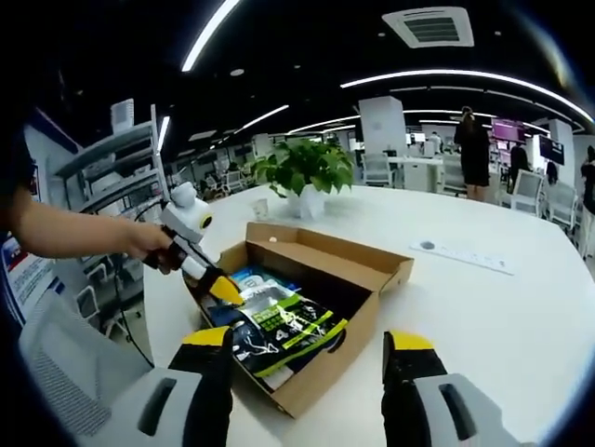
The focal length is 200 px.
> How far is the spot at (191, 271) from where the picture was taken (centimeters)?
approximately 23.4 cm
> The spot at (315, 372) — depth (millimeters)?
approximately 144 mm
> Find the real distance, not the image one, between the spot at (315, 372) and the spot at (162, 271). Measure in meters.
approximately 0.276 m
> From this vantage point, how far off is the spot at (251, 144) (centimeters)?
approximately 558.1 cm
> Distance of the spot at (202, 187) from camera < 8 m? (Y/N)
Y
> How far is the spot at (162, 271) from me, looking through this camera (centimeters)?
approximately 25.7 cm
